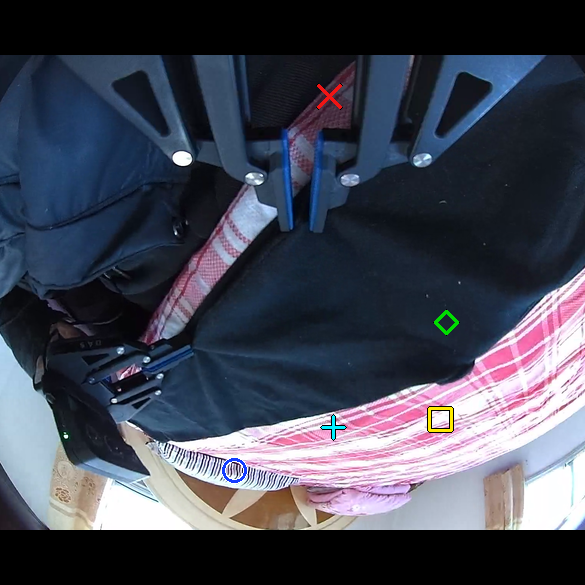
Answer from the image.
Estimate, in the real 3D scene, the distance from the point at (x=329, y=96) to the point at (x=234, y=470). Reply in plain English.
Around 107.0 cm, point to point.
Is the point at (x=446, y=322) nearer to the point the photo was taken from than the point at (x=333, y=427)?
Yep.
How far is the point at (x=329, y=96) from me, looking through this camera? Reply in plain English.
The camera is 9.3 cm from the point at (x=329, y=96).
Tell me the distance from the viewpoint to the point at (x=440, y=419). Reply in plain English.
Roughly 24.3 cm from the viewpoint.
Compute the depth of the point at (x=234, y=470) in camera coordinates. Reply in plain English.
Looks like 72.2 cm.
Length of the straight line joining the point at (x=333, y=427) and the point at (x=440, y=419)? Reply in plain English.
Close to 15.3 cm.
